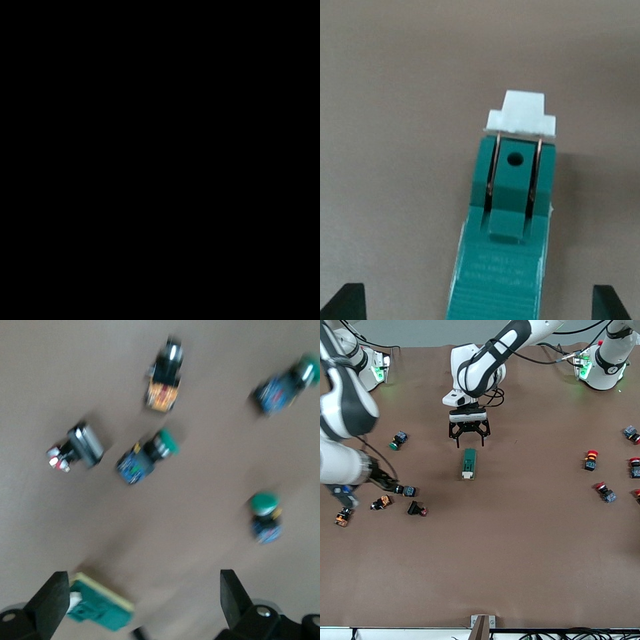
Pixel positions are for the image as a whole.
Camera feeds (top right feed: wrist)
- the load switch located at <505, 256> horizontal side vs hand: right
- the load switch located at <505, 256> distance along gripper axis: 3 centimeters
